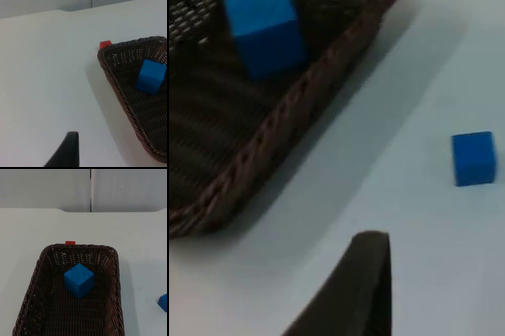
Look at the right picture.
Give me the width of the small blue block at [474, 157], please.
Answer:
Approx. 2.9 cm
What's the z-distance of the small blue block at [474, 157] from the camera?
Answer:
Approx. 44.0 cm
